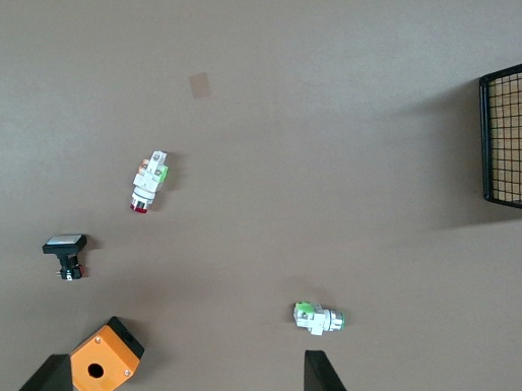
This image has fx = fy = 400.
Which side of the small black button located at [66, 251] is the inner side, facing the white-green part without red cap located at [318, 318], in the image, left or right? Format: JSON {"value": "right"}
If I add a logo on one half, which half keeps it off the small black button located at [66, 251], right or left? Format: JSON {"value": "right"}
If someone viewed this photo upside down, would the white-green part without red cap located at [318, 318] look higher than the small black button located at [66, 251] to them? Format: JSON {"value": "yes"}
